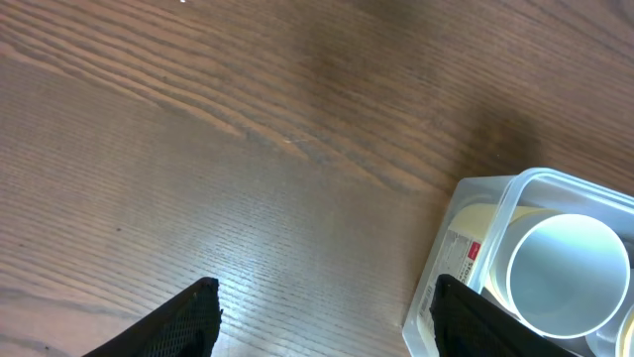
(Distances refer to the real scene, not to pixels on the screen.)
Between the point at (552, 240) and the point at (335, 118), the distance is 19 centimeters.
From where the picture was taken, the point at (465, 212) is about 26 centimeters away.
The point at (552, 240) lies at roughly 23 centimeters from the camera.
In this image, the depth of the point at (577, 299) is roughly 21 centimeters.
